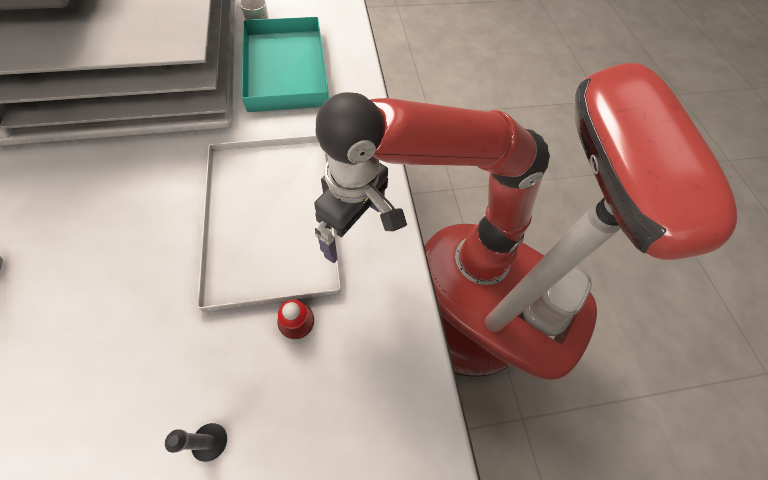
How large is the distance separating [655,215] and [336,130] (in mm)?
333

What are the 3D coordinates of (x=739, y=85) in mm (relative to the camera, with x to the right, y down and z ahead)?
(2143, -931, 2292)

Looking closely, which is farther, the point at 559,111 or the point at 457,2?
the point at 457,2

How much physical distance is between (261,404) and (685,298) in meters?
1.766

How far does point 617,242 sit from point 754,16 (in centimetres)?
240.5

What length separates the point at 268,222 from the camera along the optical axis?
770mm

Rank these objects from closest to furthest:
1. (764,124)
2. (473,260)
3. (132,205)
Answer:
(132,205) < (473,260) < (764,124)

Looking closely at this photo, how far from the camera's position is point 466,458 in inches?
23.25

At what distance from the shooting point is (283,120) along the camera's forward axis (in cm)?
91.0

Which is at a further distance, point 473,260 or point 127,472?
point 473,260

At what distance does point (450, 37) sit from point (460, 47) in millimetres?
108

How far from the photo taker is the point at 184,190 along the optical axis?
0.800 metres

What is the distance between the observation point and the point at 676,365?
4.794 ft

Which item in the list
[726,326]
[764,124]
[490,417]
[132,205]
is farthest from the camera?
[764,124]

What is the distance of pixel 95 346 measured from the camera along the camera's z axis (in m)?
0.641

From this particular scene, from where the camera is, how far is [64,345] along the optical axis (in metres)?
0.639

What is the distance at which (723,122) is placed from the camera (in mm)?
2129

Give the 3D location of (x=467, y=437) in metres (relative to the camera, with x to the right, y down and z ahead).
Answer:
(0.133, 0.316, 0.608)

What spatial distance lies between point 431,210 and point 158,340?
128.6 centimetres

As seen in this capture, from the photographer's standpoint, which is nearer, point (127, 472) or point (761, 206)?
point (127, 472)

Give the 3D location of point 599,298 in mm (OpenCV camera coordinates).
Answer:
(894, 243, 1578)

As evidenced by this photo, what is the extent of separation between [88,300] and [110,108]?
16.64 inches

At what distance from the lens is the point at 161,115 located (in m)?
0.823
